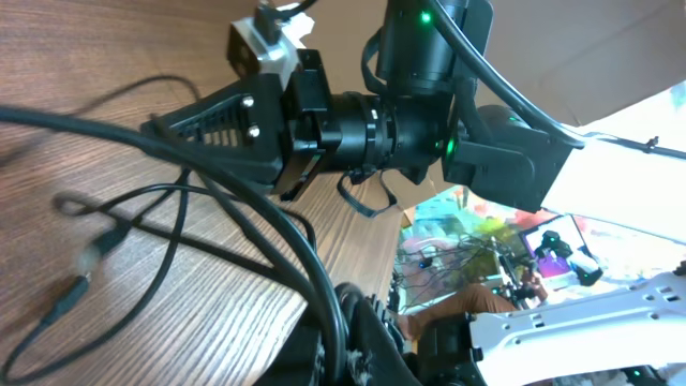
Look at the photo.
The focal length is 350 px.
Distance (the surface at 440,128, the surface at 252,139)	5.2 inches
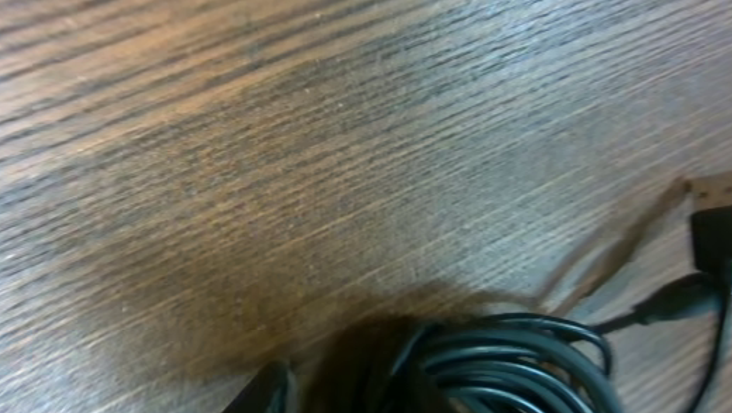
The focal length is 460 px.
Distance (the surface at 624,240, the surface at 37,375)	5.8 inches
